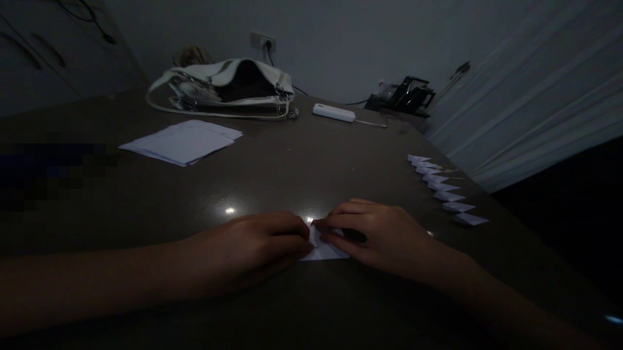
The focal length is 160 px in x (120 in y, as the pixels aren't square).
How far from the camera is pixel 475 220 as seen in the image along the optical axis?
9.92 inches

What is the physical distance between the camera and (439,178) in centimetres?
35.0

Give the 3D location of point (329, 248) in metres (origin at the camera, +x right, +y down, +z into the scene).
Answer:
(0.018, 0.112, 0.181)

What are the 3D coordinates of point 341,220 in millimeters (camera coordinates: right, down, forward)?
(27, 60, 160)

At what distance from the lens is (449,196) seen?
304 millimetres

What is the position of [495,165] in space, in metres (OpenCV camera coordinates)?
(0.965, -0.080, 0.830)

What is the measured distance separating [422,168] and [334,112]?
355 millimetres

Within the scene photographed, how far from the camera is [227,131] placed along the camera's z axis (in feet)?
1.047

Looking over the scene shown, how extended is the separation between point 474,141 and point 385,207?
125.2cm

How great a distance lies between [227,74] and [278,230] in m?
0.516

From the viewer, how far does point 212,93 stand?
0.351 m

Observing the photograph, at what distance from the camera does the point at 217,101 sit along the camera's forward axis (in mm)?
368

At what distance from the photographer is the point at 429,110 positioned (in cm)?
122.0

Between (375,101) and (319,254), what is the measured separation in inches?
55.87

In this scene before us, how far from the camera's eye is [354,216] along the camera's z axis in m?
0.152

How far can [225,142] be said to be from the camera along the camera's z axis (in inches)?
11.28
